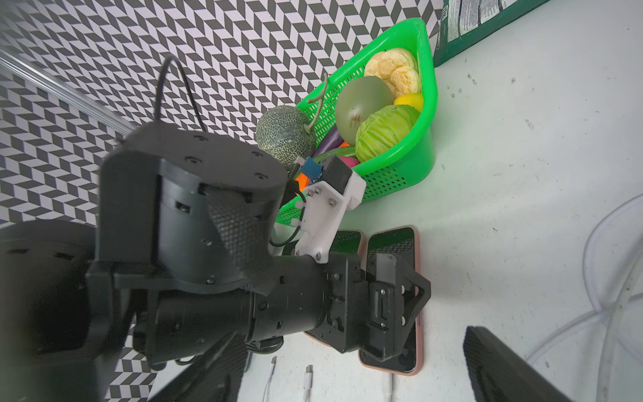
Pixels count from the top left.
Q1. Looking down from my wrist, is the phone seen at x=395, y=240 off to my left?
A1. no

Q2. What's the approach-axis offset to the phone seen at x=395, y=240 from the fingertips? In meters, please.
A2. 0.166 m.

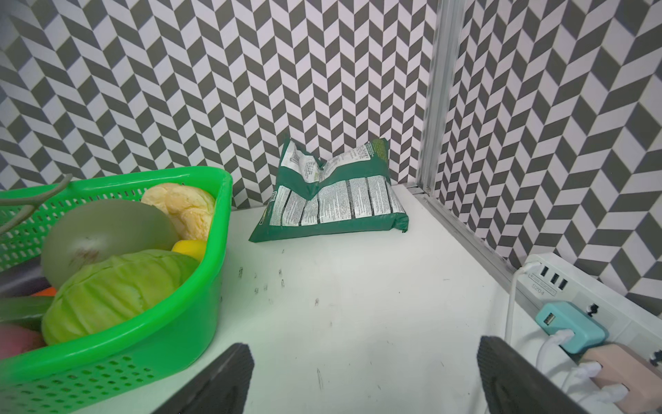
Q3. Looking down from my wrist, is the power strip seen at x=573, y=287 off to my left?
A3. no

Q4. What's the approach-axis offset to the bag seen at x=332, y=200 from the fingertips? In meters, please.
A4. 0.269 m.

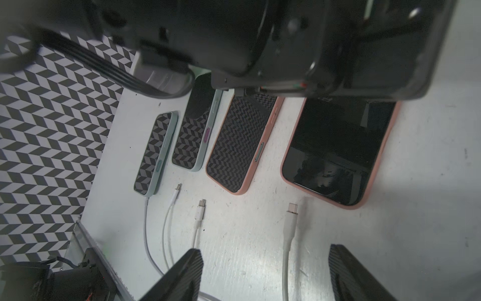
Q5. Looking down from my wrist, is the phone seen at x=338, y=151 off to my left?
A5. no

Q6. What's the approach-axis offset to the phone seen at x=338, y=151 from the fingertips? In meters, please.
A6. 0.059 m.

